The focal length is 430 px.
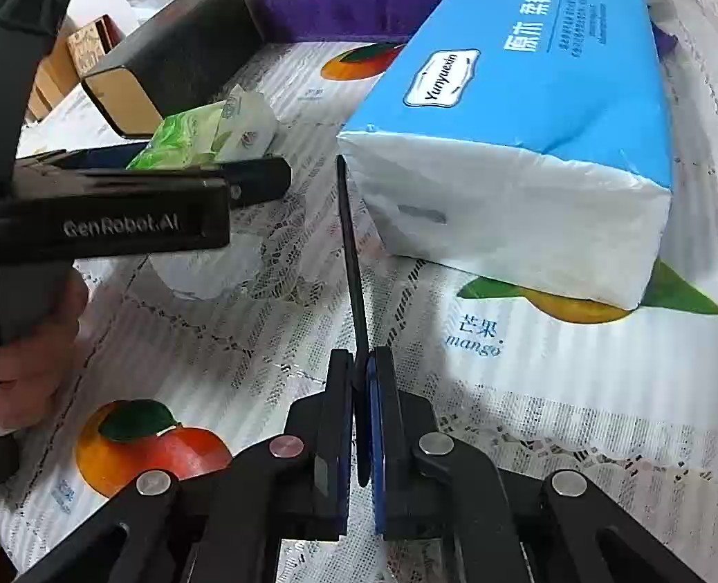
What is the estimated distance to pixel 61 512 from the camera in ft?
0.409

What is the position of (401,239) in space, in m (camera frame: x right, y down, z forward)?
(0.014, -0.017, 0.136)

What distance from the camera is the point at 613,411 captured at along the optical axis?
0.099 m

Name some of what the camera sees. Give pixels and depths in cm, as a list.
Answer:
- big blue tissue pack (532,128): 8.6 cm

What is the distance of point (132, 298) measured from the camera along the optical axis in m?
0.174

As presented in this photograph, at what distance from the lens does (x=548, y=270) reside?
0.374ft

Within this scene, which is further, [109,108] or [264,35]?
[264,35]

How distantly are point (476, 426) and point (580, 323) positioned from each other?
0.143 feet

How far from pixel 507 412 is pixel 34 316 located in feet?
0.516

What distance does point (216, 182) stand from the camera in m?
0.115

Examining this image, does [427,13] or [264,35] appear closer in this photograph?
[427,13]

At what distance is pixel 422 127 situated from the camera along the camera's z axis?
9.7 centimetres

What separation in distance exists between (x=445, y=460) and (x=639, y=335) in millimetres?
77

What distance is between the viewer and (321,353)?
0.441 feet

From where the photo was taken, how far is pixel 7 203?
0.082 meters

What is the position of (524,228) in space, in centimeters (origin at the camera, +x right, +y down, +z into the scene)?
(4.3, -1.6, 10.5)

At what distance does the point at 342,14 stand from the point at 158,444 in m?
0.263

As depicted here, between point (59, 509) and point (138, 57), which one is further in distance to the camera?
point (138, 57)
